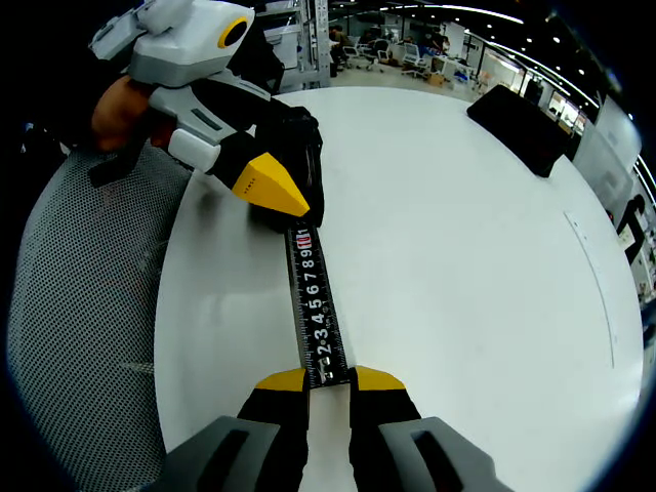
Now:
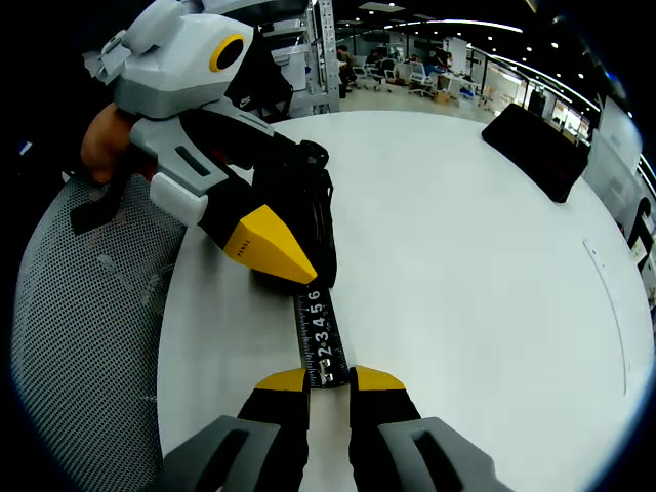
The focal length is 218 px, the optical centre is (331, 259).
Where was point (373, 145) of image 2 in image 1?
[362, 116]
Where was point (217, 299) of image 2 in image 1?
[215, 250]
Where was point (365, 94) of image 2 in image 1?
[357, 74]
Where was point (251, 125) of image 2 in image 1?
[250, 91]
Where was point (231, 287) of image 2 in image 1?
[228, 238]
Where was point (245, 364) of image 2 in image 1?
[241, 306]
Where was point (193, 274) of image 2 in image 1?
[191, 230]
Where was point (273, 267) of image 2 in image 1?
[270, 206]
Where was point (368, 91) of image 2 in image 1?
[360, 71]
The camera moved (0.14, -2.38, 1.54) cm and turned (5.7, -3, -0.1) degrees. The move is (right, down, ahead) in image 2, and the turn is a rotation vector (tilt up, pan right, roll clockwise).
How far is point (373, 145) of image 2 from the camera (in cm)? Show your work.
In image 1: (362, 116)
Lens distortion: too large to triangulate
Depth by eye ≈ 27.3 cm
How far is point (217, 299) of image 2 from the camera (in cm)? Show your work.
In image 1: (215, 250)
Lens distortion: too large to triangulate
Depth by eye ≈ 15.8 cm
